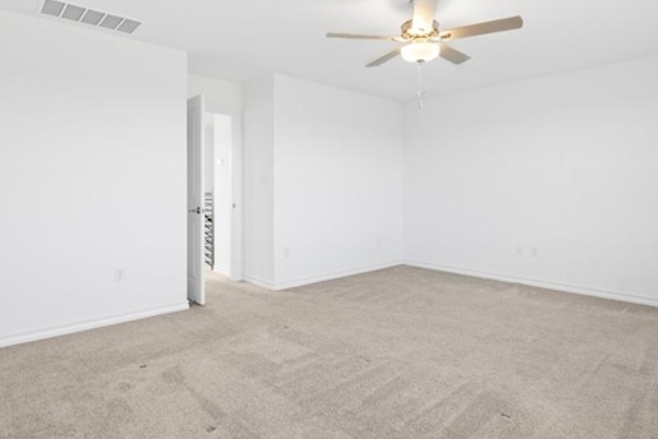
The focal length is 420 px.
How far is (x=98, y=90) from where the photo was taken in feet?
12.2

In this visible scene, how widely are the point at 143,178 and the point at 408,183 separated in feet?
12.9

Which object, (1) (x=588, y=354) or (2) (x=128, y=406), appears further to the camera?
(1) (x=588, y=354)

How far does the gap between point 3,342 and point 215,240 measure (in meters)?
2.98

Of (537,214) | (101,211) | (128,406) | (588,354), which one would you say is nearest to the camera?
(128,406)

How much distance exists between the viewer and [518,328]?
3634 millimetres

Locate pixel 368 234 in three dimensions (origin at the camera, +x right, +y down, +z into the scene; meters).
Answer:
(0.60, 0.20, 6.19)

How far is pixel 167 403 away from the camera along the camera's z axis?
2.52 m

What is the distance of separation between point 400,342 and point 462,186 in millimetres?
3125

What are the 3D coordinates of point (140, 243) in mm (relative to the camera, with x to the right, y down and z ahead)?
(-1726, 206, 4086)

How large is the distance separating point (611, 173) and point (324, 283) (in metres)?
3.58

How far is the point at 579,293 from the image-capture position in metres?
4.73

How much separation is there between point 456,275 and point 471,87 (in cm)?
258

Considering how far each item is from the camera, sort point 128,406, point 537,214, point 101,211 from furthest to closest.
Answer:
point 537,214, point 101,211, point 128,406

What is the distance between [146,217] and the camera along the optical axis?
13.5 ft

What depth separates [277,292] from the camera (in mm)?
5031

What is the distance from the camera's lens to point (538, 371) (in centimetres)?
280

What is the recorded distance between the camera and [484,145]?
18.2ft

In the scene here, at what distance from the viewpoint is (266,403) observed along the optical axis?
248 centimetres

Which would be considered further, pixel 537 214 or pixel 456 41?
pixel 537 214

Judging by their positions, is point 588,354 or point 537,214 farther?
point 537,214

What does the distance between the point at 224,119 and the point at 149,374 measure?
3768 mm

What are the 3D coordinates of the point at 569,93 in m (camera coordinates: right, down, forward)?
(2.82, -1.48, 4.67)
